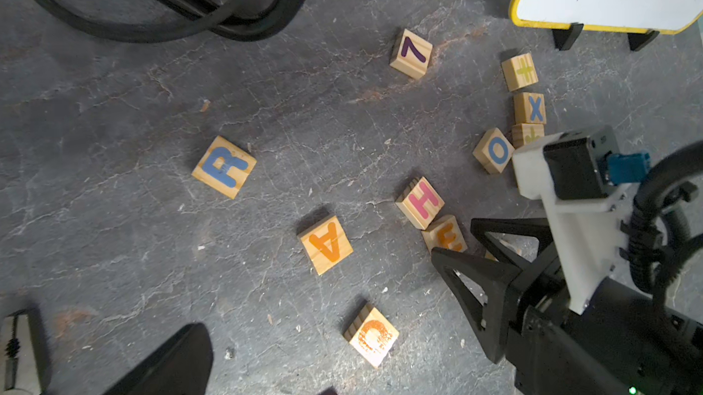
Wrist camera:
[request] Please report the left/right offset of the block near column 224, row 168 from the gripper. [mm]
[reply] It comes to 95 mm left.
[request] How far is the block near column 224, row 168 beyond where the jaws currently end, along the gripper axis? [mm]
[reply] Approximately 129 mm.
